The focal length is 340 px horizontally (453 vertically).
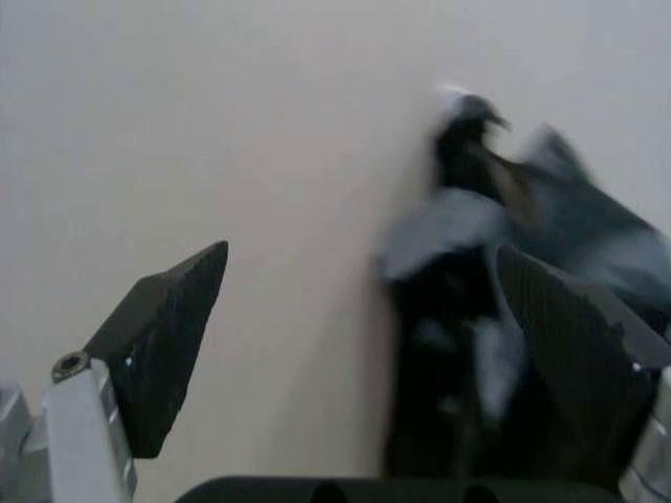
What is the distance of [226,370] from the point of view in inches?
15.95

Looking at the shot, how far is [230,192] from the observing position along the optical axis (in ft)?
1.250

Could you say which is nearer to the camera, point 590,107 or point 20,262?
point 20,262

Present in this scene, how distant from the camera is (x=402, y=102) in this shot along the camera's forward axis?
1.396 ft

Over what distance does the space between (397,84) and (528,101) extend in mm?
206

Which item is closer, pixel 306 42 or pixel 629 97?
pixel 306 42

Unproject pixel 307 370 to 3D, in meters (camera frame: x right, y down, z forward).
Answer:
(-0.033, 0.110, 0.435)

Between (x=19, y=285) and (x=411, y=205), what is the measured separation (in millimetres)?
439

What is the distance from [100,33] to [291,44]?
190 millimetres

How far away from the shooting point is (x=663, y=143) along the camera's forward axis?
55.9 cm

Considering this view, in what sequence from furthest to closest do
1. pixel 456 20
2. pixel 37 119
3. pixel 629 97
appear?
pixel 629 97 > pixel 456 20 > pixel 37 119

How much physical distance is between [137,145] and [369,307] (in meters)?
0.304

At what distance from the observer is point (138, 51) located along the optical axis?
33.8cm

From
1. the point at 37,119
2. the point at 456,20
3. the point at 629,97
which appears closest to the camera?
the point at 37,119

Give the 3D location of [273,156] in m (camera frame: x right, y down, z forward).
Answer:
(-0.070, -0.086, 0.390)

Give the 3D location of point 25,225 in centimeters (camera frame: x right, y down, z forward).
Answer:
(-30.4, -2.3, 32.9)

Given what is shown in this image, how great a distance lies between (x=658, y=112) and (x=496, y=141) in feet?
1.037

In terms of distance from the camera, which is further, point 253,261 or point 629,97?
point 629,97

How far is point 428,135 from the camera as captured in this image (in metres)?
0.441

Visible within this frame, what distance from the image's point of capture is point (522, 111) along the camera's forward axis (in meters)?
0.477

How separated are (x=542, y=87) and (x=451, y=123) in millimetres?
156

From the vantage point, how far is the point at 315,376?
43.9cm

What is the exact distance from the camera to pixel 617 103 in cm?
52.1
